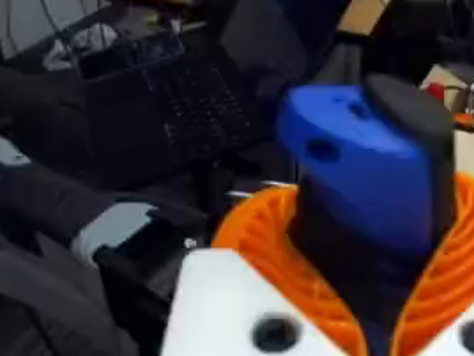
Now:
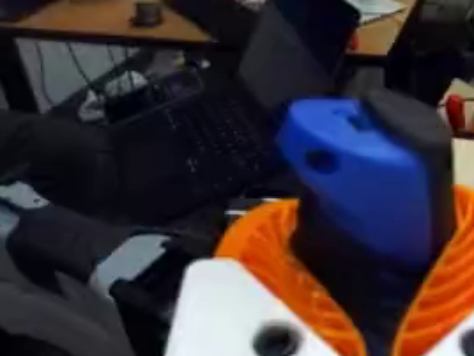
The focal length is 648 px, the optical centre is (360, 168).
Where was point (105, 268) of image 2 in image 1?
[88, 234]
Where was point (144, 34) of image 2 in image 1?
out of view
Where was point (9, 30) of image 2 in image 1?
out of view
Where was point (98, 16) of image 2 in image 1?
out of view
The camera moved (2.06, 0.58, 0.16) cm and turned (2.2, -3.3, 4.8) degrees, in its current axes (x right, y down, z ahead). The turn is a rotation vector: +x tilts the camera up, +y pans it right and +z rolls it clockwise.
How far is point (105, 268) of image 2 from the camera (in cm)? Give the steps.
Same point in image 1: (88, 234)
Lens distortion: small
With the camera's turn undone = (88, 234) rotated by (-2.2, 3.3, -4.8) degrees = (137, 278)
Disparity in x = 137 - 105 = 32 px
Pixels from centre = 137 - 360 = -223 px
Depth = (focal length * move right - pixels from centre * move ahead) / disparity = (648 * 2.06 - (-223) * 0.16) / 32 = (1334.88 - (-35.68)) / 32 = 1370.56 / 32 = 42.8 cm
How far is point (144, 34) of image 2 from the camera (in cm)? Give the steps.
Same point in image 1: out of view, so can't triangulate
Estimated depth: about 150.8 cm
